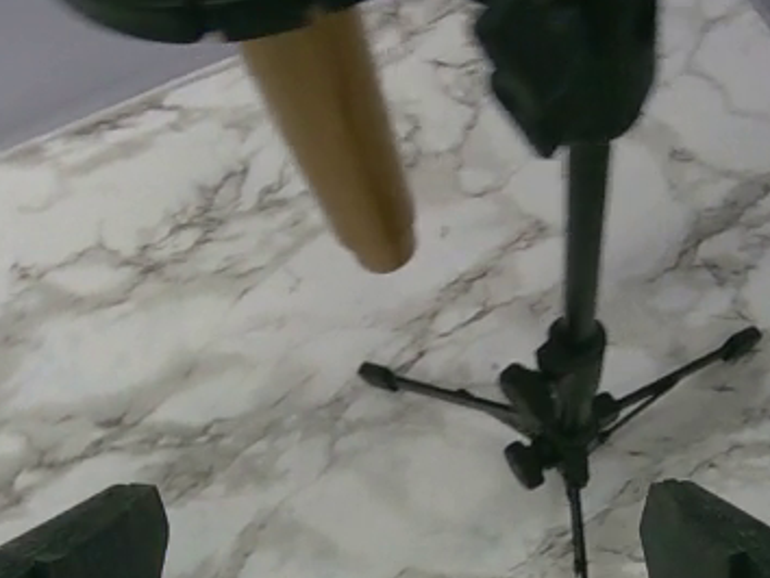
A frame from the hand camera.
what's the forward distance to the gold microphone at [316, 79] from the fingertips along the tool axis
11.6 centimeters

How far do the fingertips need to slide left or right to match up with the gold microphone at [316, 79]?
left 2.3 centimeters

